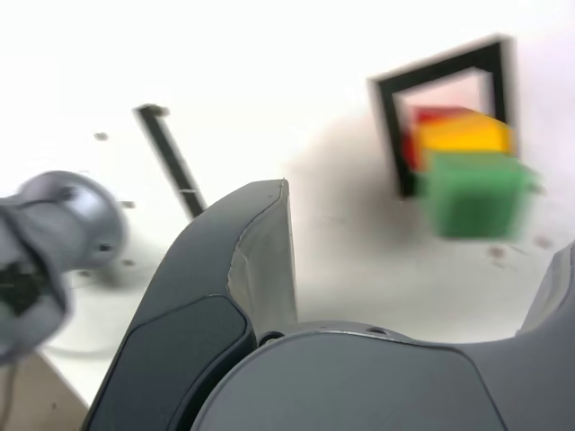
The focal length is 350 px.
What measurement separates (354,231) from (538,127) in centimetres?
16.8

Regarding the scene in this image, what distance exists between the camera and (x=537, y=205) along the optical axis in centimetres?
30.2

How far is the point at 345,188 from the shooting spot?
1.017 ft

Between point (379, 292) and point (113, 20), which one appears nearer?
point (113, 20)

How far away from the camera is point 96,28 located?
0.27 meters

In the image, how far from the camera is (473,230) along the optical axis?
179 millimetres

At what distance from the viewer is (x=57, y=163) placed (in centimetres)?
32.3

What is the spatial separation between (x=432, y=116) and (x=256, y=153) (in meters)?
0.14

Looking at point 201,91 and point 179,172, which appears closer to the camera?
point 201,91

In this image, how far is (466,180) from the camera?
6.57 inches

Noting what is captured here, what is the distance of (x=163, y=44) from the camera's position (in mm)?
269

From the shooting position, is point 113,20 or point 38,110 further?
point 38,110

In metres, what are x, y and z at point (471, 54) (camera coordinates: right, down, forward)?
(0.136, -0.118, 0.254)

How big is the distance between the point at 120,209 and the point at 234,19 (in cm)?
20.2

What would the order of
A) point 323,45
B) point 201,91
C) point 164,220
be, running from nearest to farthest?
point 323,45, point 201,91, point 164,220

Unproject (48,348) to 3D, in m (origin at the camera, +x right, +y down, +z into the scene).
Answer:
(-0.303, 0.171, 0.446)

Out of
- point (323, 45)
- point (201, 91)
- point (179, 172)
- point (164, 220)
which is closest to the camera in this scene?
point (323, 45)

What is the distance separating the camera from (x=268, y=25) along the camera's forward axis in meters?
0.26

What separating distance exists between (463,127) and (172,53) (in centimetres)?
21.7

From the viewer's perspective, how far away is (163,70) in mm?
278

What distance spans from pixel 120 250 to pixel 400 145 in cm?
28.8

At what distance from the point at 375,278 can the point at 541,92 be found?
20.6 centimetres

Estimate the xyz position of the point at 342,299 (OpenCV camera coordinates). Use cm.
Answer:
(6.0, 8.7, 36.6)
